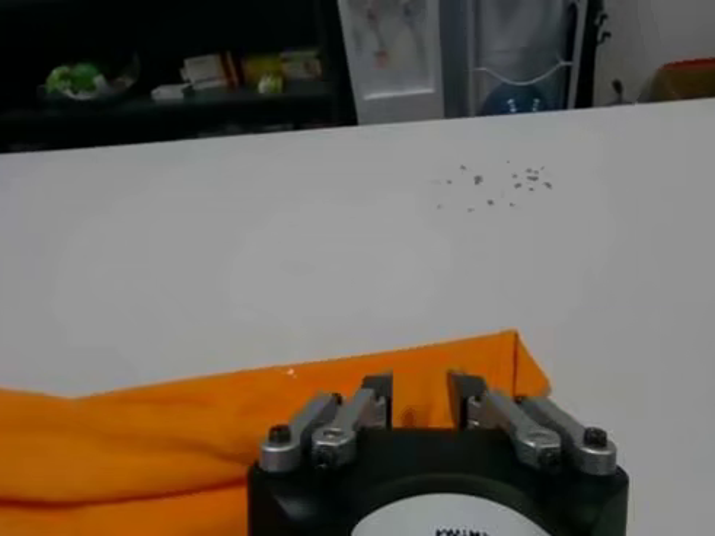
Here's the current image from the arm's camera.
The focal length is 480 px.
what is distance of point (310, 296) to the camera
15.5 inches
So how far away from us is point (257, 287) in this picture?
16.3 inches
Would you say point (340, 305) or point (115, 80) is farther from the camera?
point (115, 80)
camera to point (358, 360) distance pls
13.0 inches
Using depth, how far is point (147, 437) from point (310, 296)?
6.0 inches
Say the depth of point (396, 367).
12.6 inches
